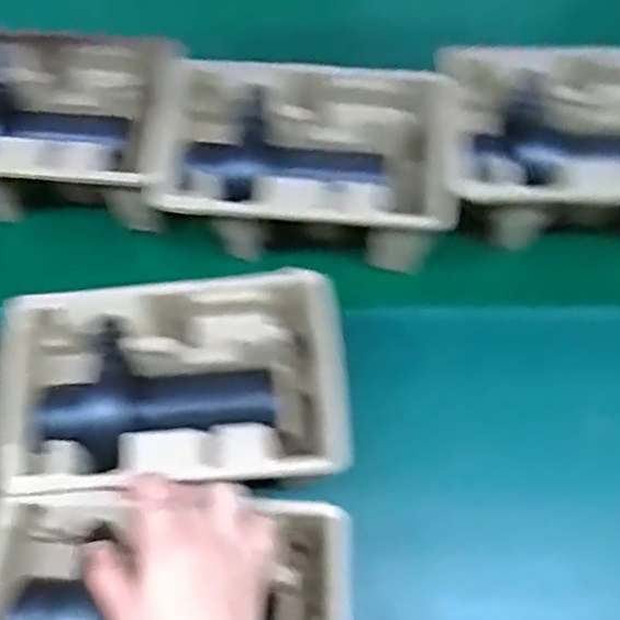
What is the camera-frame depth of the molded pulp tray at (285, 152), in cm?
63.5
